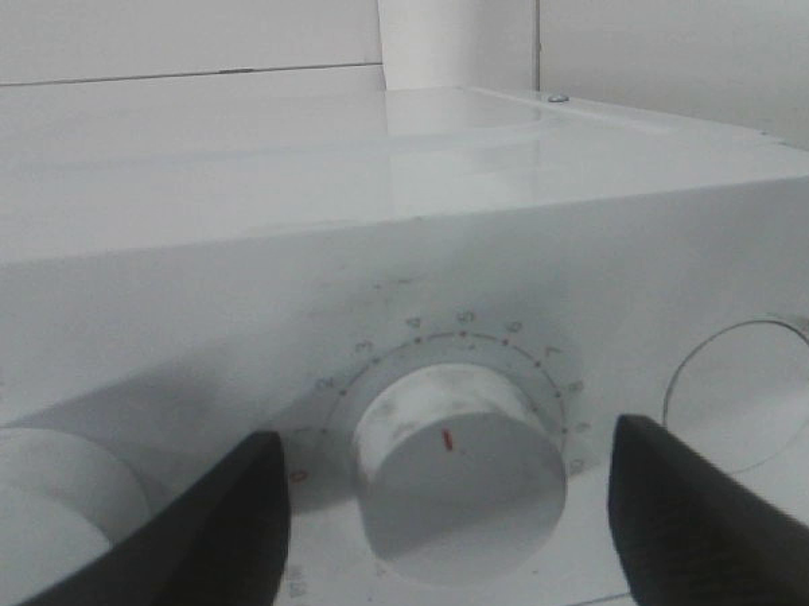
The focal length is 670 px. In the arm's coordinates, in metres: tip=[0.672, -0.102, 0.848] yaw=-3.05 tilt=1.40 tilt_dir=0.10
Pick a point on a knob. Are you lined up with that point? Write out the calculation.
Knob: pixel (458, 472)
Where the gripper would land if lowered straight down: (431, 472)
Error right in the picture ≈ 0.020 m
Error up in the picture ≈ 0.015 m
Picture right, in the arm's axes = (cos(yaw), sin(yaw)) = (cos(-3.05), sin(-3.05)) = (-0.996, -0.091)
Picture up, in the arm's axes = (-sin(yaw), cos(yaw)) = (0.091, -0.996)
Move = error right * picture right + error up * picture up = 0.020 * (-0.996, -0.091) + 0.015 * (0.091, -0.996) = (-0.019, -0.017) m
Target = tip + move = (0.672, -0.102) + (-0.019, -0.017) = (0.653, -0.119) m
Distance to move = sqrt((-0.019)^2 + (-0.017)^2) = 0.025 m
Lined up (within 0.02 m)? 0.025 >= 0.02, so no
